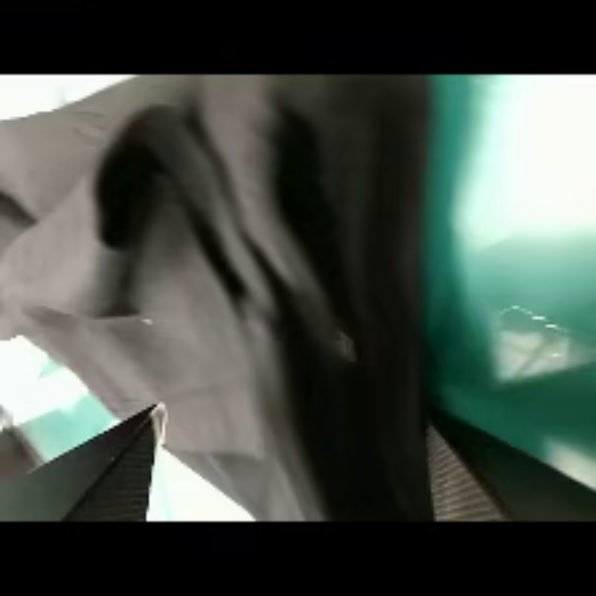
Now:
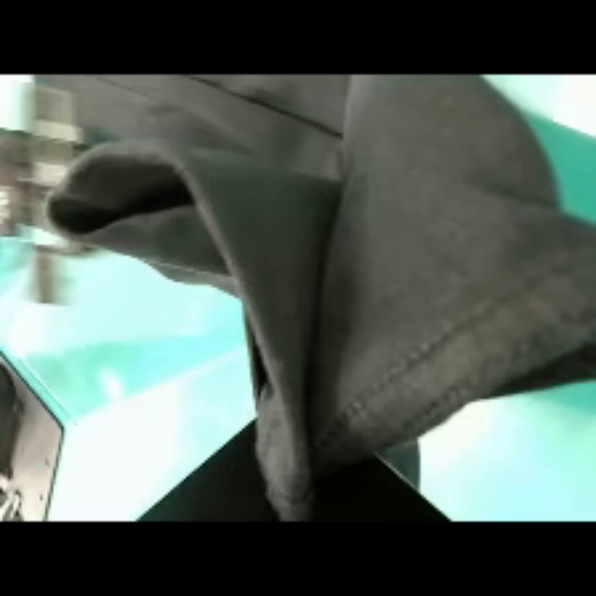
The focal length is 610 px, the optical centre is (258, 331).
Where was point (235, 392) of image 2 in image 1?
[79, 421]
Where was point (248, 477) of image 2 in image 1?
on the gripper
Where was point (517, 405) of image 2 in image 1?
[177, 392]
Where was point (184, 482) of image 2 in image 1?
on the gripper
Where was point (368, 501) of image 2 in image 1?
on the gripper
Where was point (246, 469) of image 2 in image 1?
on the gripper
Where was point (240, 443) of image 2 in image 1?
on the gripper
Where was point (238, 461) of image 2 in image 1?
on the gripper
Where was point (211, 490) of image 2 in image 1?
on the gripper
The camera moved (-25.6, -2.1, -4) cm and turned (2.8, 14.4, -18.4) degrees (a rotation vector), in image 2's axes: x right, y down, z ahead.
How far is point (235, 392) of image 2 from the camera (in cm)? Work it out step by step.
Match in image 1: (79, 421)
Lens distortion: small
Corrected for the turn = (79, 421) rotated by (-2.8, -14.4, 18.4) degrees = (-132, 368)
Disparity in x = -132 − 235 = -367 px
Pixels from centre = -132 − 258 = -390 px
Depth = (focal length × move right − pixels from centre × move ahead) ÷ disparity = (610 × (-25.6) − (-390) × (-4)) ÷ (-367) = (-15616 − 1560) ÷ (-367) = -17176 ÷ (-367) = 46.8 cm
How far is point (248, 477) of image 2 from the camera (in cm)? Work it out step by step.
Match in image 1: it moves with the camera, so can't triangulate
Depth by eye ≈ 11.8 cm
